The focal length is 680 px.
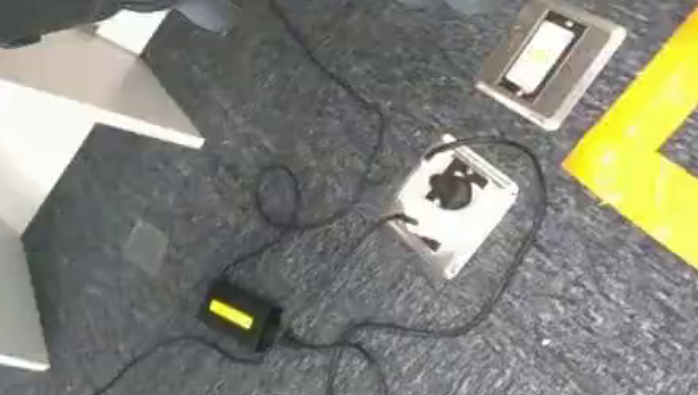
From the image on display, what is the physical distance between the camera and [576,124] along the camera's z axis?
0.656 m

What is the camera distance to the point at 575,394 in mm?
589

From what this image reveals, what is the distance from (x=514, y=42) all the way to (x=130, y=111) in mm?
474

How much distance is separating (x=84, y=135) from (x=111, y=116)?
387mm

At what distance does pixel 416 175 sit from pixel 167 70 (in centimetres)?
52.4

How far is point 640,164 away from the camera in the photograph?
24.08 inches

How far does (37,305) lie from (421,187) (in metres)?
0.720

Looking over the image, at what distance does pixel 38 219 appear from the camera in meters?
1.172

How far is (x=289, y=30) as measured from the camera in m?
0.937

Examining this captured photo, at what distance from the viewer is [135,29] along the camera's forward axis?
1109mm

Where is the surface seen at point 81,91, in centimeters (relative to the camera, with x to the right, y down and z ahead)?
(-31.6, -12.6, 79.4)

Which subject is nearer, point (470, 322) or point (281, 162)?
point (470, 322)

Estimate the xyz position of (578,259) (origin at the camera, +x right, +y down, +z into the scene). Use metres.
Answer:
(0.206, 0.056, 0.620)

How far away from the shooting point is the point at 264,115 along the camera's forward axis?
0.921 m

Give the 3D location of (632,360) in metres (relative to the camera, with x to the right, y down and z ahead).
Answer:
(0.236, 0.137, 0.571)

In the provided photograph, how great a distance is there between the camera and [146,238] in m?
0.991

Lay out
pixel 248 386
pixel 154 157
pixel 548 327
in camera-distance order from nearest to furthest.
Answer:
pixel 548 327 → pixel 248 386 → pixel 154 157

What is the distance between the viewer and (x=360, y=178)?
0.793 m

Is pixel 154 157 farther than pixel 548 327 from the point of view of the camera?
Yes

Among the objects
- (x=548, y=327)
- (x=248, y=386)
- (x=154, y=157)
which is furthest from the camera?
(x=154, y=157)

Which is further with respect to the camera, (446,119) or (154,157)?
(154,157)

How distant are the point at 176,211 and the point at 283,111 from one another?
0.719 ft

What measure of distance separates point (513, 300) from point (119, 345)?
586 millimetres
